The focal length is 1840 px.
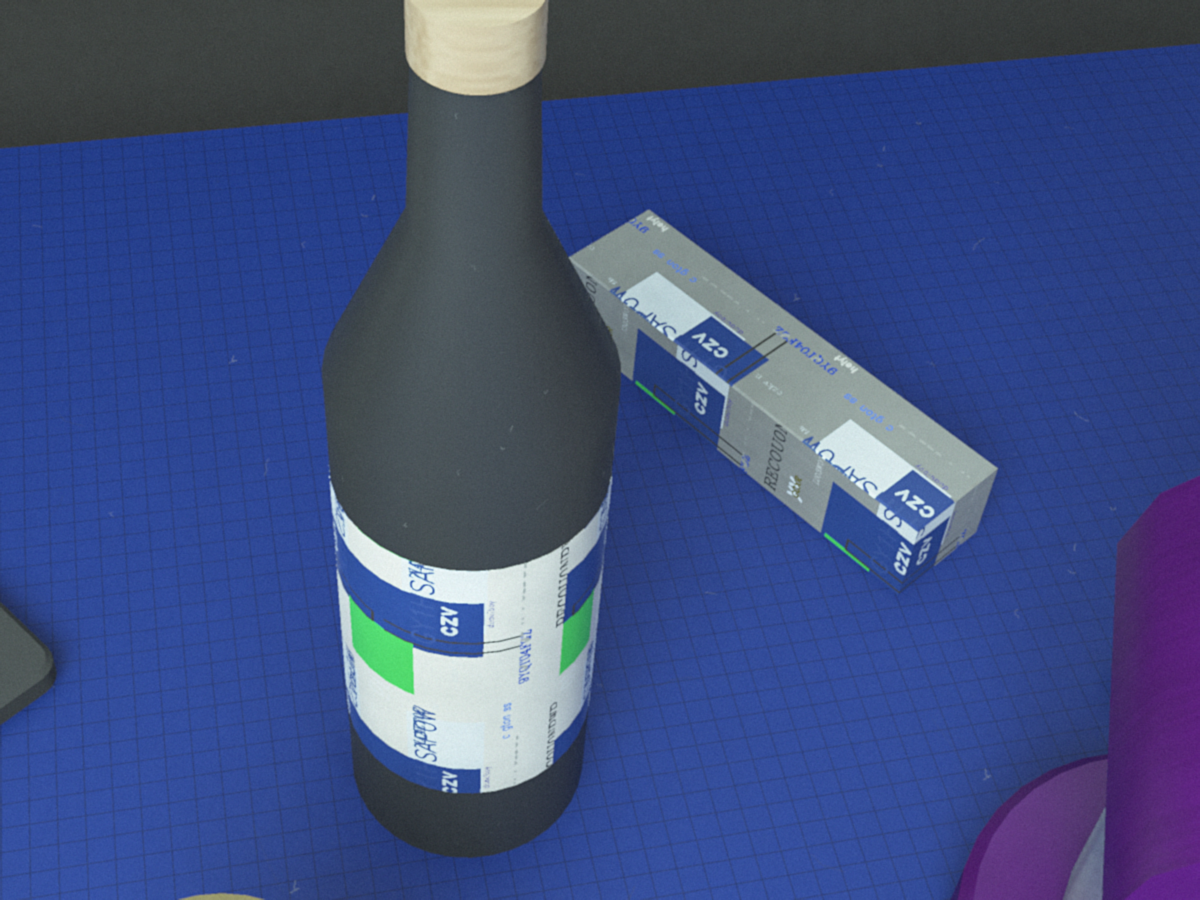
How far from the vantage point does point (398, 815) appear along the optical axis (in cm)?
57.4

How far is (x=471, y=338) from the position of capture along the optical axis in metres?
0.426

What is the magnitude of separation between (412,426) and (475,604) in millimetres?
63

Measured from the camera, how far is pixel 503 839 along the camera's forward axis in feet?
1.896

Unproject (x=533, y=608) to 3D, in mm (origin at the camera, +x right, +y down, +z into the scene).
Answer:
(-18, 42, 489)

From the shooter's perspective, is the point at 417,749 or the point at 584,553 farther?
the point at 417,749

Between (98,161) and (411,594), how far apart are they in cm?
38.5

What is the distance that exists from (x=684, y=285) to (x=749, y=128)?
153 millimetres

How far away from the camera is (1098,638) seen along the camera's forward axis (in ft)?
2.145

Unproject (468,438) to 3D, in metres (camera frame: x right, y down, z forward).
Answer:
(-0.031, -0.003, 0.437)

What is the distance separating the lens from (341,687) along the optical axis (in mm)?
621

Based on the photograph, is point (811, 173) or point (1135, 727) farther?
point (811, 173)

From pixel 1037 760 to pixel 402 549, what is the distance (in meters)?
0.261

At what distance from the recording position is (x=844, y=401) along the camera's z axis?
670mm

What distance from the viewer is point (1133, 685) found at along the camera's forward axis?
457 millimetres

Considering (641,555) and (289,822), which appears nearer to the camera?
(289,822)

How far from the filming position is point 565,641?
51.3 centimetres
